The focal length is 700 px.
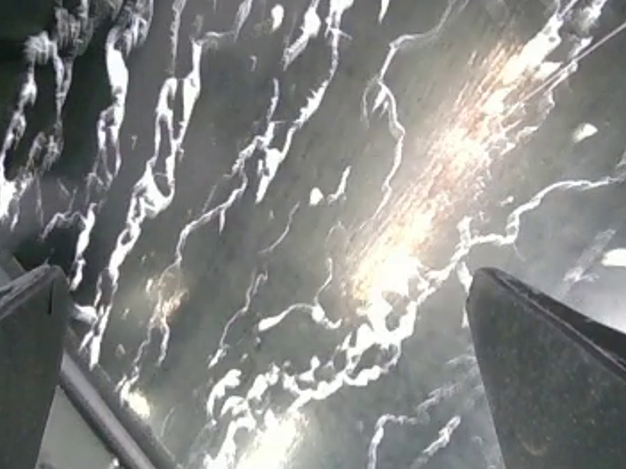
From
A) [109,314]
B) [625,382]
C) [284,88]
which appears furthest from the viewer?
[109,314]

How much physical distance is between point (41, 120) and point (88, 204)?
7.0 cm

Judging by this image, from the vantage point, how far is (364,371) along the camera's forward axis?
1.093 ft

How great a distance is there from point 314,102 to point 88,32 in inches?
6.88

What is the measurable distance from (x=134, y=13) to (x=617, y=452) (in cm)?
36.6

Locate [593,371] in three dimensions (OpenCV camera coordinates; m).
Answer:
(0.037, 0.018, 0.096)

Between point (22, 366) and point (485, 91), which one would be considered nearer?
point (22, 366)

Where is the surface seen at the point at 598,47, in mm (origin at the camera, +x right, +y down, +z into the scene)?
(104, -68, 256)

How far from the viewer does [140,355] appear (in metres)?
0.426

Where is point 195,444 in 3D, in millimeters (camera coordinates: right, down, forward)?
(-69, 121, 408)

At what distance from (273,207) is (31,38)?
0.725 ft

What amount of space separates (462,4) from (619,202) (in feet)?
0.324

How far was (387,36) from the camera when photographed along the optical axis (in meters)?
0.302

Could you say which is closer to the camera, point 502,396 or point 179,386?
point 502,396

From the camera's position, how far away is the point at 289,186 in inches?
13.53

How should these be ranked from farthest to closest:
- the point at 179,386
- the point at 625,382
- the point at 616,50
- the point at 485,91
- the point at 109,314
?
the point at 109,314 → the point at 179,386 → the point at 485,91 → the point at 616,50 → the point at 625,382

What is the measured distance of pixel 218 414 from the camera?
1.293 ft

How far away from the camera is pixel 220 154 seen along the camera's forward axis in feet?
1.205

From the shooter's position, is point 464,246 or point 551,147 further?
point 464,246

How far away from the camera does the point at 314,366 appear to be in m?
0.350

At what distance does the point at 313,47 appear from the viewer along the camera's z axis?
0.325 meters

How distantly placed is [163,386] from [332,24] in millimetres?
234

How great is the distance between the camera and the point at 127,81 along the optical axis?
1.315ft
